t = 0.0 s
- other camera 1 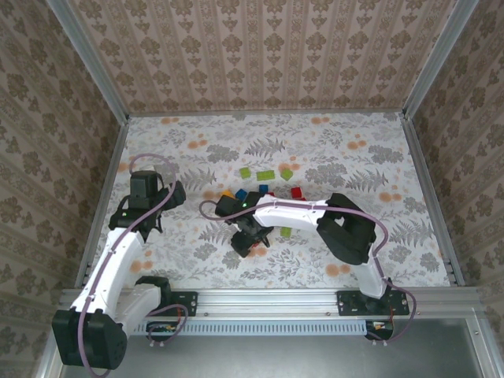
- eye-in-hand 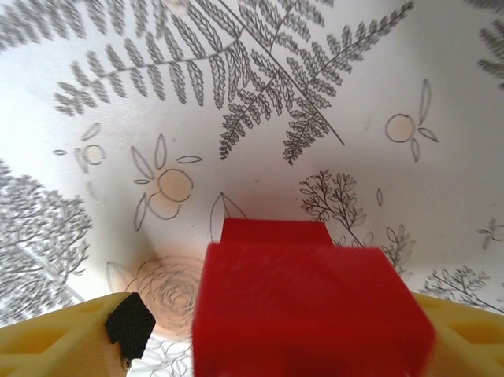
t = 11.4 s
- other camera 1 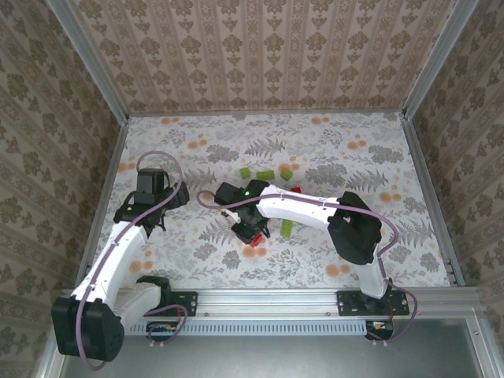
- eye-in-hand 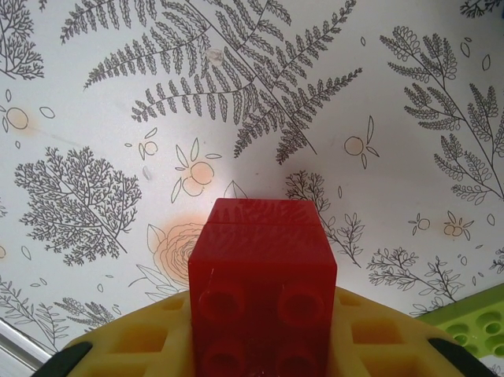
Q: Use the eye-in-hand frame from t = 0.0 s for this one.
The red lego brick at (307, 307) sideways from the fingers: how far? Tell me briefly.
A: Just about 0.8 cm right.
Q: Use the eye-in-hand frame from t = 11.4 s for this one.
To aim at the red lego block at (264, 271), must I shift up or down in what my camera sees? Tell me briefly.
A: The answer is up.
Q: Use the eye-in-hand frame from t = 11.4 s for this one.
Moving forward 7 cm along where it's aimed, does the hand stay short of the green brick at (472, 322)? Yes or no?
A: no
